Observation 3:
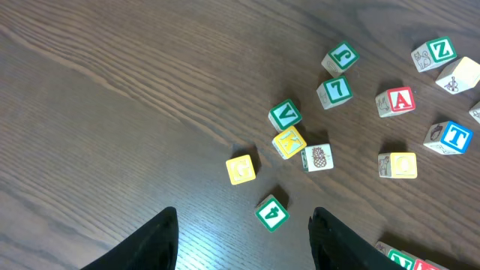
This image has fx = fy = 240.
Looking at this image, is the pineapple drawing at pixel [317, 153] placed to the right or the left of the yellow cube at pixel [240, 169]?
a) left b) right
b) right
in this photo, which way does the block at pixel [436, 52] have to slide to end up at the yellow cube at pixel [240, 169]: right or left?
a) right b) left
b) left
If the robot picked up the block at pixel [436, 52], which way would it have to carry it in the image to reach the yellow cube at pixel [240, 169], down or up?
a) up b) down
b) down
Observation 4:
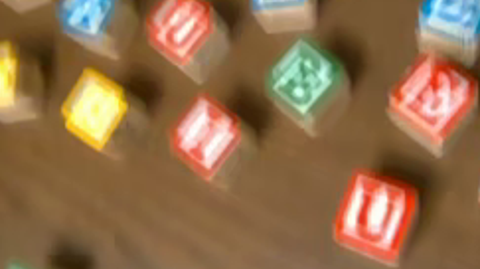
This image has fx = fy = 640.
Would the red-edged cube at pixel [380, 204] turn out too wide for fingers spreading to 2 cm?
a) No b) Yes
b) Yes
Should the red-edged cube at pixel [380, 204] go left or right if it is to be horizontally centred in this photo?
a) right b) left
b) left
